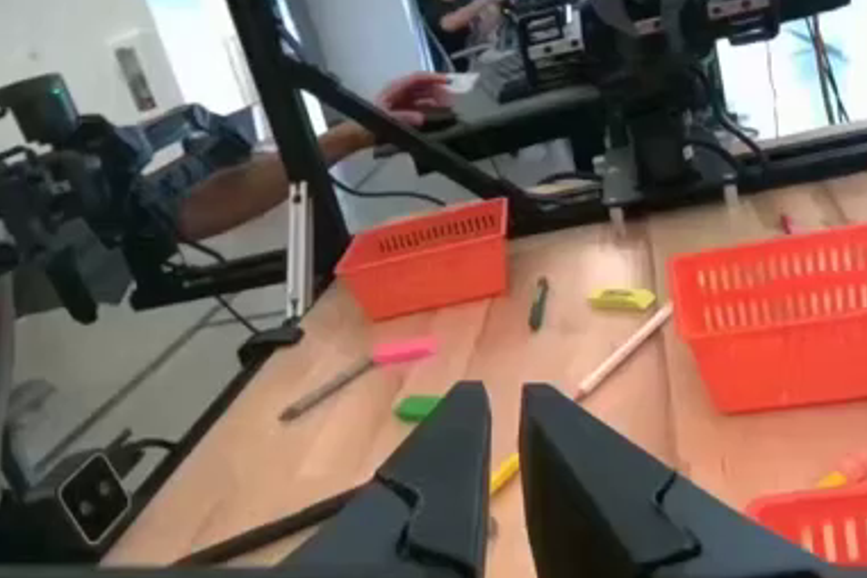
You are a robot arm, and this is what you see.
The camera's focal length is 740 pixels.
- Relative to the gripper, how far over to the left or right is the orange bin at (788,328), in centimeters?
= right by 15.7
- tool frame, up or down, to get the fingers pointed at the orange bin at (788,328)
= down
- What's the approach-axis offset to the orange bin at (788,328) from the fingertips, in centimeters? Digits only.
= 23.4
